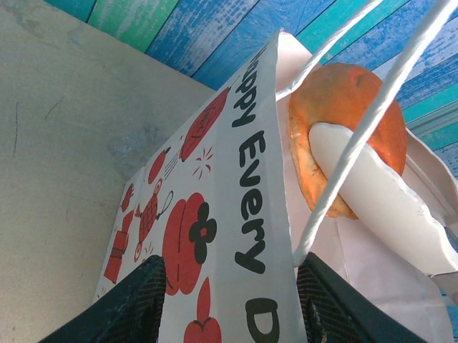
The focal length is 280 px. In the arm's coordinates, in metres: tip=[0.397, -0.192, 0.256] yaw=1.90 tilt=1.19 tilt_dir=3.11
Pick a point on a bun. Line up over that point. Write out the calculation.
Bun: pixel (343, 100)
Going straight down, the gripper lands at: (52, 320)
Gap right in the image ≈ 0.045 m
Gap up in the image ≈ 0.086 m
Image right, in the arm's axes = (cos(yaw), sin(yaw)) = (cos(1.90), sin(1.90)) = (-0.323, 0.946)
Image up, in the arm's axes = (-sin(yaw), cos(yaw)) = (-0.946, -0.323)
Move = gap right × image right + gap up × image up = 0.045 × (-0.323, 0.946) + 0.086 × (-0.946, -0.323) = (-0.096, 0.015) m
New position = tip + move = (0.397, -0.192) + (-0.096, 0.015) = (0.301, -0.177) m
Length of the move = √((-0.096)² + 0.015²) = 0.097 m
Lined up already (within 0.02 m)? 0.097 ≥ 0.02, so no
